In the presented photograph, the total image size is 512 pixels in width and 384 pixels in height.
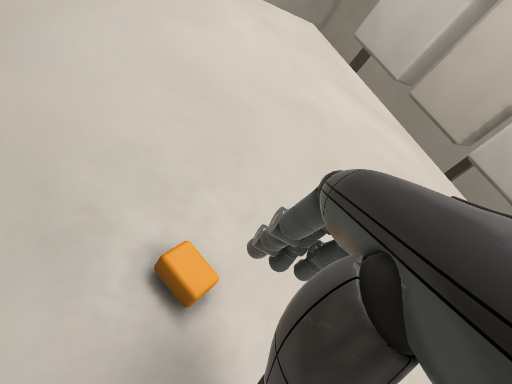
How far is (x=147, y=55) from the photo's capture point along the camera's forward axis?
0.508 meters

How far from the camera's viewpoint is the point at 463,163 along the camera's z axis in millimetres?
1463

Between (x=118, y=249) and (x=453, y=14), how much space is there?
1.457 m

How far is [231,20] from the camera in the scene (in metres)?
0.805

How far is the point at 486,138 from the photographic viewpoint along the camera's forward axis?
2.444 meters

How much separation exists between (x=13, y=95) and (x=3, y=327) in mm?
238

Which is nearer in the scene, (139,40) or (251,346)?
(251,346)

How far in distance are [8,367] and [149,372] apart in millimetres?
89

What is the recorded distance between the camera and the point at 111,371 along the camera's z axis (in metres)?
0.230

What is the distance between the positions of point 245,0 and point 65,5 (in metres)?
0.638

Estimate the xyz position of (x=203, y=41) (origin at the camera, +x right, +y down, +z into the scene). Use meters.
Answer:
(-0.106, -0.303, 0.646)

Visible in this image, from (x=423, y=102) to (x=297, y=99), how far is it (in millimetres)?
850

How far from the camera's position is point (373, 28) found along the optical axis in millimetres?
1446

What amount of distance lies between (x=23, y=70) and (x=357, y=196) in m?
0.409

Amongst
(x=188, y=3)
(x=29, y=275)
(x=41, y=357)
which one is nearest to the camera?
(x=41, y=357)

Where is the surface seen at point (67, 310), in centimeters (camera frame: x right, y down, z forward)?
(-14.1, 8.8, 23.9)

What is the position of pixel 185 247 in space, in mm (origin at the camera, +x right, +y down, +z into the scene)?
(-65, 51, 295)

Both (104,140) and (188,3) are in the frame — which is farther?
(188,3)

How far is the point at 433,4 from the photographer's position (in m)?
1.258

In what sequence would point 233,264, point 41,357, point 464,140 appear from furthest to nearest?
point 464,140 > point 233,264 > point 41,357

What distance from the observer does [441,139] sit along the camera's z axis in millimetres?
2677

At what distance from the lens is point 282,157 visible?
1.739 ft

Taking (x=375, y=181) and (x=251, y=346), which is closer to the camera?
(x=375, y=181)
